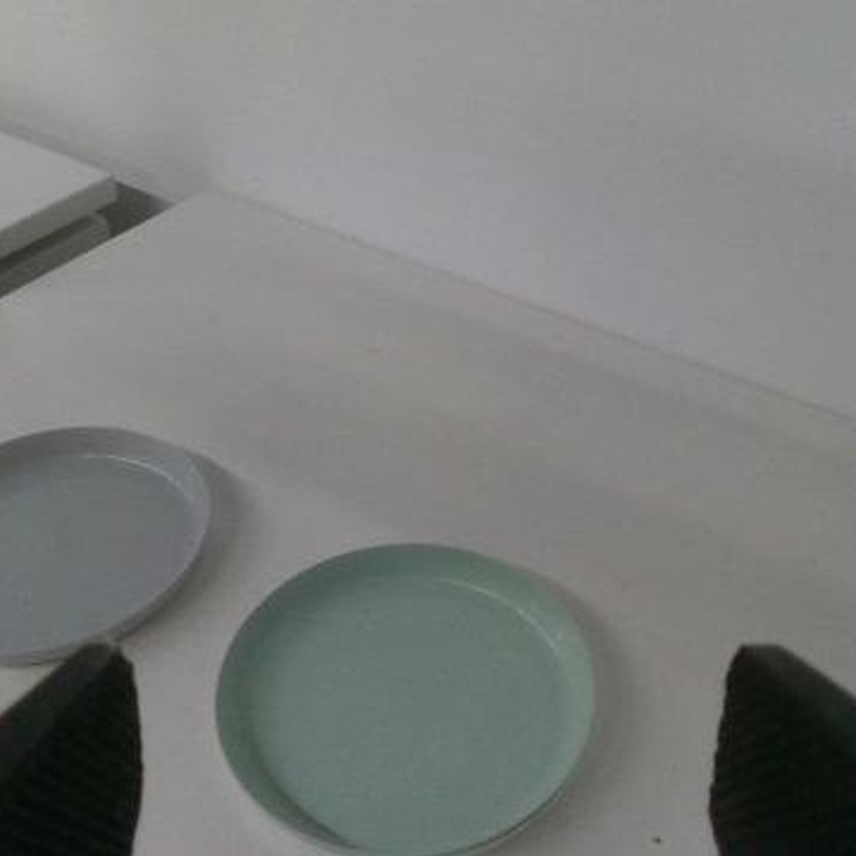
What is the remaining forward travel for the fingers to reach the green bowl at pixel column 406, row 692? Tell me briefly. Close to 36.2 centimeters.
